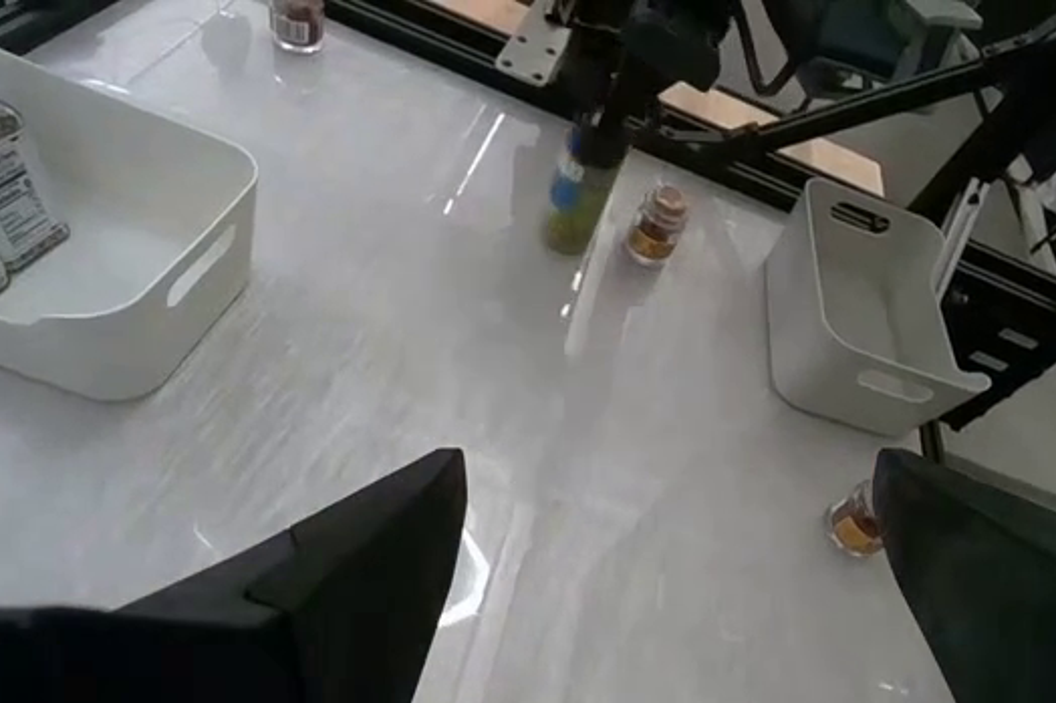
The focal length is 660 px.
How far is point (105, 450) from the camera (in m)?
0.318
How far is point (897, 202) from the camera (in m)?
0.762
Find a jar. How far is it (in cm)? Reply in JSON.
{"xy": [664, 210], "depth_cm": 49.7}
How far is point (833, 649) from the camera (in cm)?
38.5
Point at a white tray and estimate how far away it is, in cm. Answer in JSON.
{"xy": [81, 345], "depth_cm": 28.6}
